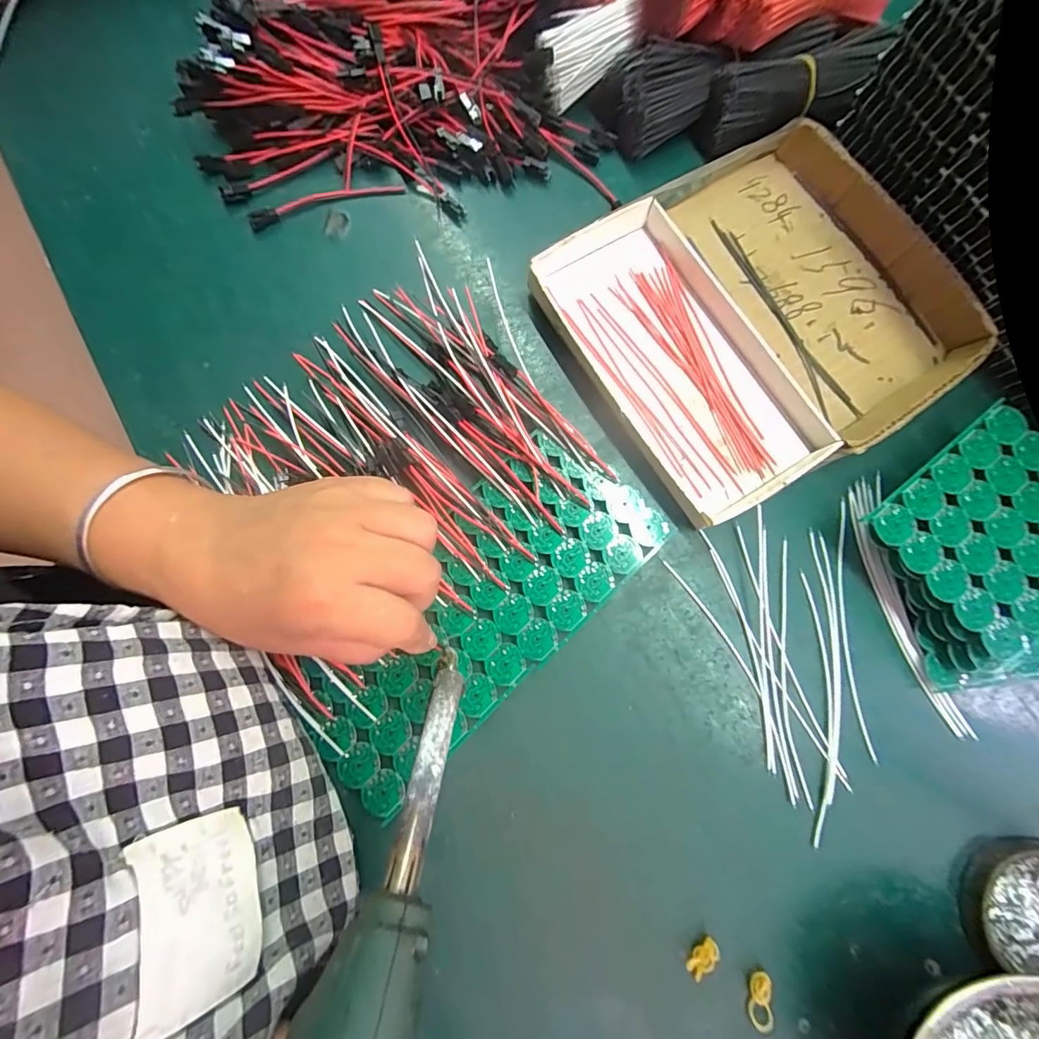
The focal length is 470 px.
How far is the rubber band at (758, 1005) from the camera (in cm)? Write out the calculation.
Endpoints: (758, 968), (761, 1034)
Real size ≈ 3.2 cm
Apparent size = √((761 - 758)² + (1034 - 968)²) = 66 px
Depth = focal length · real size / apparent size = 470 · 3.2 / 66 = 22.8 cm
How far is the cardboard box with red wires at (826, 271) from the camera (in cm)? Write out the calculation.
Endpoints: (616, 421), (914, 222)
Real size ≈ 21.6 cm
Apparent size = √((914 - 616)² + (421 - 222)²) = 358 px
Depth = focal length · real size / apparent size = 470 · 21.6 / 358 = 28.4 cm
